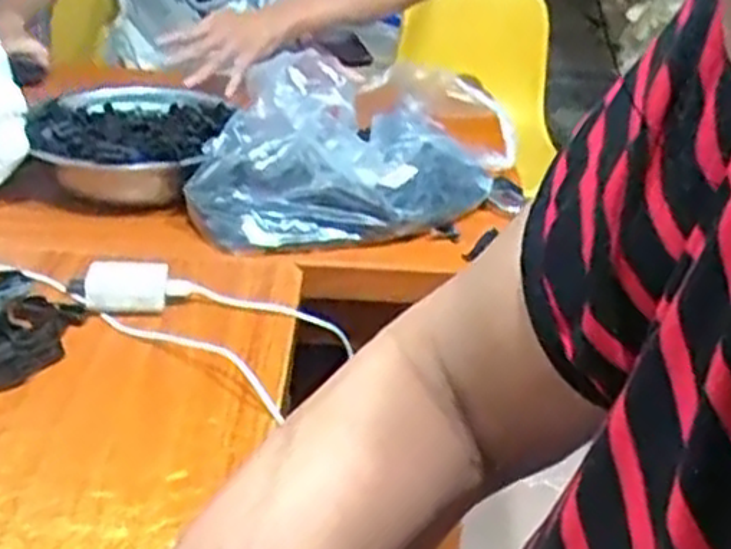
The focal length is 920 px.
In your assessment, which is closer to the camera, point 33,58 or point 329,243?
point 329,243

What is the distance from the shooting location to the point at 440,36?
6.232 feet

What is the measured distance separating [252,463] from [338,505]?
38mm

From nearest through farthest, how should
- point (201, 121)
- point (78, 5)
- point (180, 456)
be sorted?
point (180, 456)
point (201, 121)
point (78, 5)

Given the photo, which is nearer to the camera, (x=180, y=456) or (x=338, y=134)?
(x=180, y=456)

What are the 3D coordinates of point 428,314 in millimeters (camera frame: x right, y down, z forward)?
(25, 16, 361)

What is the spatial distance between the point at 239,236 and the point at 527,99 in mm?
1278

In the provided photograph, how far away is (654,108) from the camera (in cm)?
25.1

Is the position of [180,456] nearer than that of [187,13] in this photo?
Yes

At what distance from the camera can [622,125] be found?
275mm

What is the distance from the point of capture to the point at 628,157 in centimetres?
25.9

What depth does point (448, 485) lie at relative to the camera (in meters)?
0.350

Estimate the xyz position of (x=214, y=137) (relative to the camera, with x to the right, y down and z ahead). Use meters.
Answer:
(-0.131, -0.119, 0.799)

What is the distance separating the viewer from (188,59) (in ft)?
3.476

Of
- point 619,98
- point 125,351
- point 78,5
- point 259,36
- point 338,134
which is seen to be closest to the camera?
point 619,98

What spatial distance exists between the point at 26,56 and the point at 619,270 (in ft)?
3.469

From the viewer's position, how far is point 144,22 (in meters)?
1.341

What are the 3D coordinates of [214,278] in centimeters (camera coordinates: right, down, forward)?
(-12.0, 0.3, 73.3)

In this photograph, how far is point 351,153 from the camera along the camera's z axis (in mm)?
762

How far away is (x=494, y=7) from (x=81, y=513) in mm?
1667

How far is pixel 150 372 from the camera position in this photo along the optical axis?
0.596 metres

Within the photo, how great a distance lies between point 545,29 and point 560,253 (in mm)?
1778

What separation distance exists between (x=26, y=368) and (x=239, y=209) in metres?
0.236
